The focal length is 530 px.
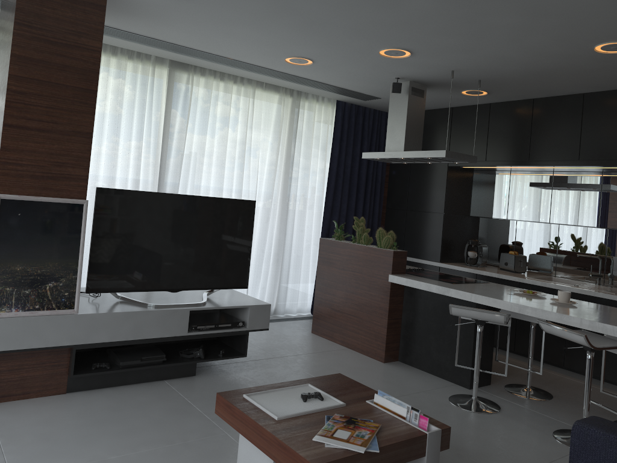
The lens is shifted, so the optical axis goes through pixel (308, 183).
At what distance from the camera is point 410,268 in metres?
5.03

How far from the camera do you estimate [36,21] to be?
3.14 metres

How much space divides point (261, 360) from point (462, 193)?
3.21 metres

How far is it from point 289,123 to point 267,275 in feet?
5.69

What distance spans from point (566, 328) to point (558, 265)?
273 cm

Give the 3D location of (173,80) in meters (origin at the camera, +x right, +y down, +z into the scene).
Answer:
(-1.32, -1.01, 5.20)

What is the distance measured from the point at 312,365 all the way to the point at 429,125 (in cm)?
330

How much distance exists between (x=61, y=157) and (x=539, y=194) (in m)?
4.68

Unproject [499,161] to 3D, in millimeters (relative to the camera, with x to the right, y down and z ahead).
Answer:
(2002, -238, 5568)

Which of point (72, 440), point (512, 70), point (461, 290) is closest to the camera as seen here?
point (72, 440)

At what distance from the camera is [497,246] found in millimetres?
6257

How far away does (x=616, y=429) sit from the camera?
7.14 ft

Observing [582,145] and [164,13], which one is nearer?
[164,13]

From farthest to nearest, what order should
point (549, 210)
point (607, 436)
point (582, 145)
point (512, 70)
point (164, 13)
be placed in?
point (549, 210) > point (582, 145) > point (512, 70) > point (164, 13) > point (607, 436)

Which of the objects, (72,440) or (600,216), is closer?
(72,440)

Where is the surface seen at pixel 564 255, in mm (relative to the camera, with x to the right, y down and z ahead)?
(2703, 752, 5611)

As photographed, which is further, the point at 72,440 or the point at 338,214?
the point at 338,214

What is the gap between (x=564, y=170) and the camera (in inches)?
215

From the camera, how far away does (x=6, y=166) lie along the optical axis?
3071 millimetres

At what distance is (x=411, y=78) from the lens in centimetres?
496

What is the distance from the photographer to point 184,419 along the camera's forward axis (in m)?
3.09

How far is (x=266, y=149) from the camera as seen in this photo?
585cm

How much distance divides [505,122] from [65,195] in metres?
4.28
